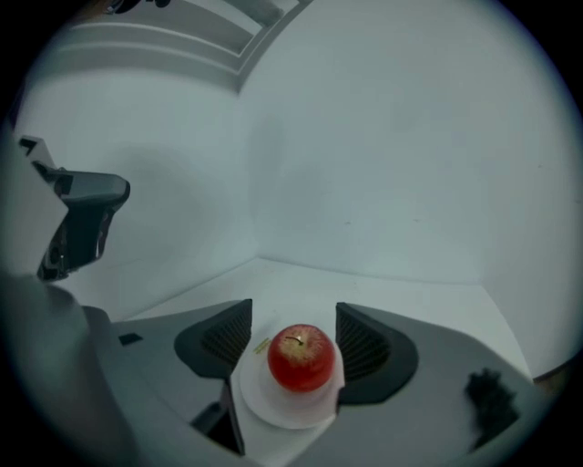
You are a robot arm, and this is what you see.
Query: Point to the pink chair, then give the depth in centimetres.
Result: I can't spot any pink chair.
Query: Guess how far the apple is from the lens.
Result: 12.1 cm.
